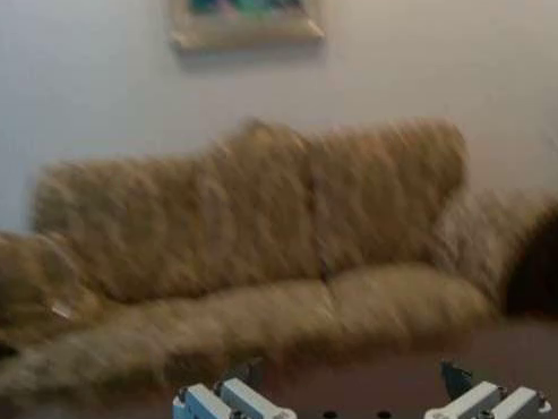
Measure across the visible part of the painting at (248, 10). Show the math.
True size: about 74.0 cm
Endpoints: (171, 10), (317, 10)
Size in the image = 317 - 171 = 146 px
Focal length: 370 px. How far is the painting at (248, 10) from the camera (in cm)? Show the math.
Depth = focal length * true size / size in the image = 370 * 74.0 / 146 = 187.5 cm
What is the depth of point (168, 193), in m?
1.66
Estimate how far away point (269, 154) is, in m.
1.71
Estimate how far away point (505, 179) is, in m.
2.12
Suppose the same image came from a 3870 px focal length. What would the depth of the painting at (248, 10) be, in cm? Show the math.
Depth = focal length * true size / size in the image = 3870 * 74.0 / 146 = 1961.5 cm
